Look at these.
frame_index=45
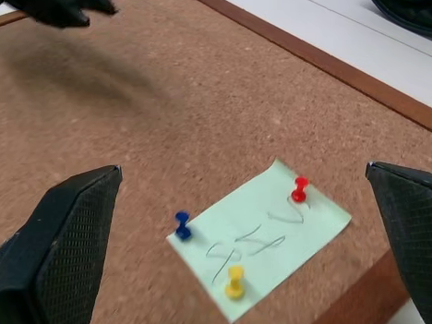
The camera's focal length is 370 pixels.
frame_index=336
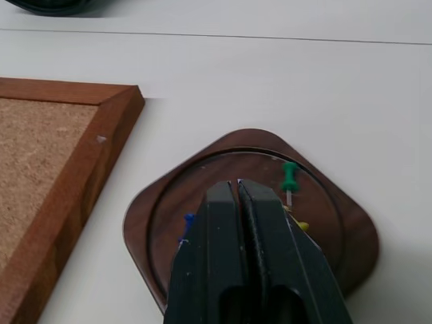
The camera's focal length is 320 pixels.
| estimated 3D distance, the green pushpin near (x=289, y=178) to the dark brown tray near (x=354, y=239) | 3.7 centimeters. |
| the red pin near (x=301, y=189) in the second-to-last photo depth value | 17.9 centimeters. |
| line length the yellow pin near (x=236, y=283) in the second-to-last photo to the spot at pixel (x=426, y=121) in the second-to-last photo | 15.3 centimeters. |
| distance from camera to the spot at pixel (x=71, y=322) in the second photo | 12.8 centimeters. |
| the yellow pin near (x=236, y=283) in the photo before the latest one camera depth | 15.2 centimeters. |
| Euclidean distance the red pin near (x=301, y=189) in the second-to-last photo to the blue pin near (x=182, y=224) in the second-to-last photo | 6.0 centimeters. |
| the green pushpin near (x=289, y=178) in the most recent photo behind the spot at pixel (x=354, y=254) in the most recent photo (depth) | 2.0 centimeters. |
